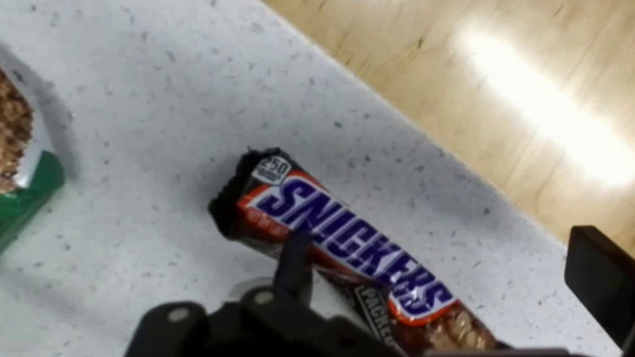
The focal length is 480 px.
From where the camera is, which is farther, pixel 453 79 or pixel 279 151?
pixel 453 79

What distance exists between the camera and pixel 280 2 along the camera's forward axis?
31.1 cm

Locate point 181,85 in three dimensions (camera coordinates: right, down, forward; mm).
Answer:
(-47, -32, 171)

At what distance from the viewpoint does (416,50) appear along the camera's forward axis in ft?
1.033

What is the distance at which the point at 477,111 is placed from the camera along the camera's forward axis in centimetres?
32.2

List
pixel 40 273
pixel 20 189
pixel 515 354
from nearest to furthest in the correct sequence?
pixel 515 354, pixel 20 189, pixel 40 273

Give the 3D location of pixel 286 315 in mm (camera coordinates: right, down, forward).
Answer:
(-7, 31, 108)

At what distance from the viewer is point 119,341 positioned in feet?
0.665

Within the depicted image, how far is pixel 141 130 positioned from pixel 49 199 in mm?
46

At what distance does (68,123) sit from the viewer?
17.6cm

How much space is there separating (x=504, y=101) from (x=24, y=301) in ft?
0.951

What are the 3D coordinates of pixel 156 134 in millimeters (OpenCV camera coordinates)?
(-57, -15, 177)

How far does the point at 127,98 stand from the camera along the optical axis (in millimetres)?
173

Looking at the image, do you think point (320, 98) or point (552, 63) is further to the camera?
point (552, 63)

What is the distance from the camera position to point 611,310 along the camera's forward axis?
12.9 centimetres

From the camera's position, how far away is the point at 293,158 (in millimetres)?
178

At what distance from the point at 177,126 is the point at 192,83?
0.016 metres

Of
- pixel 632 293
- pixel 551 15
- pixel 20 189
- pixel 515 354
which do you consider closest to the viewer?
pixel 515 354

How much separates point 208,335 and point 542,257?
13.9cm

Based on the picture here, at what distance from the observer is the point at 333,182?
0.594 ft

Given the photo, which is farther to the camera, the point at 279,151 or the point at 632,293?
the point at 279,151

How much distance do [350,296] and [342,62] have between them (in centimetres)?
18.4

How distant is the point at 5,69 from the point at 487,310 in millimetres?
199
